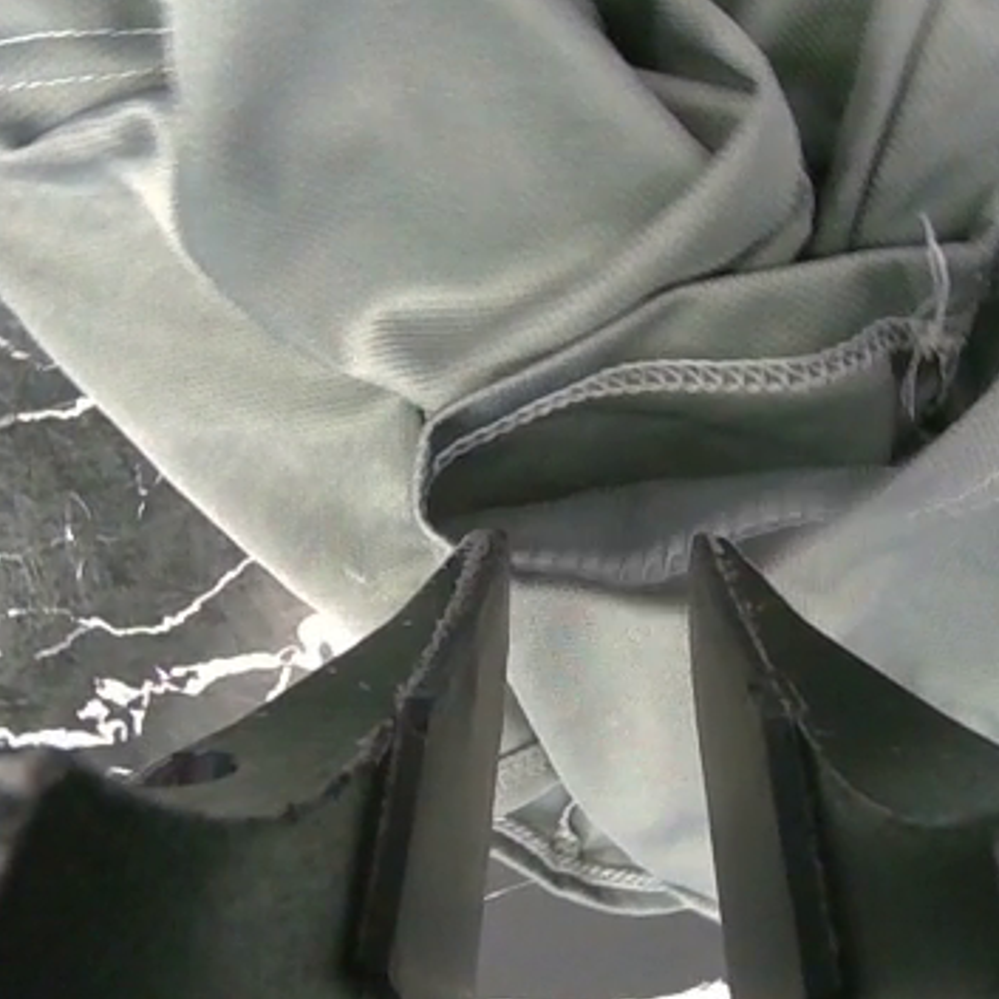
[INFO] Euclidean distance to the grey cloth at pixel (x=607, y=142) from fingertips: 2.3 in
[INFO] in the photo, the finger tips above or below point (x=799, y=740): above
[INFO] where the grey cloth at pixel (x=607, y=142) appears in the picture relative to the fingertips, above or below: above
